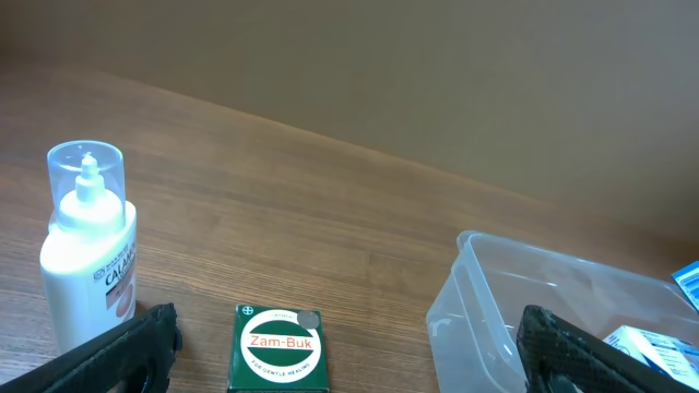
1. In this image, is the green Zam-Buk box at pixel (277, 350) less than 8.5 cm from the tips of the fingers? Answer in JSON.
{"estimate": false}
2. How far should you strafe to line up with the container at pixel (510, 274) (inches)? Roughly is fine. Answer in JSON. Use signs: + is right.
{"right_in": 6}
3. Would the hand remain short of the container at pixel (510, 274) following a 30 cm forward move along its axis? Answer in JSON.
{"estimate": false}
